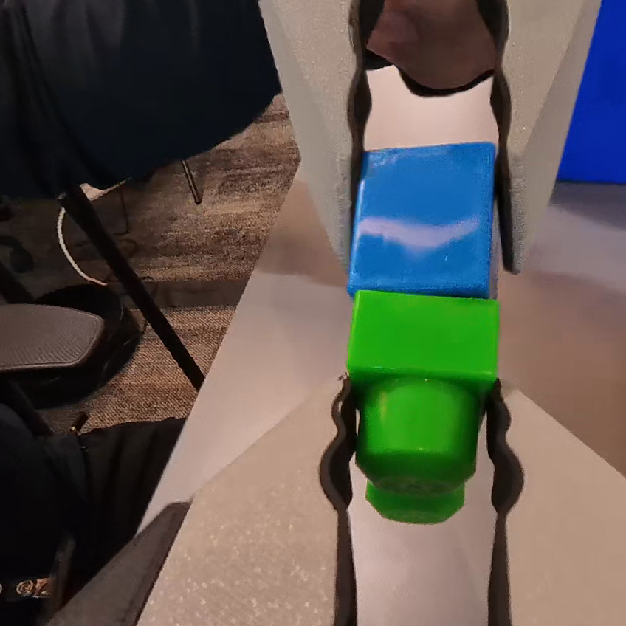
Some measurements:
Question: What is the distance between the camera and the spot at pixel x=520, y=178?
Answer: 14.1cm.

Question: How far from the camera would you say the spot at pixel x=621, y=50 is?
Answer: 29.4cm.

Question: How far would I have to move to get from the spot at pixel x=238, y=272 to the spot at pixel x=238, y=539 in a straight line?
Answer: 168.2cm.

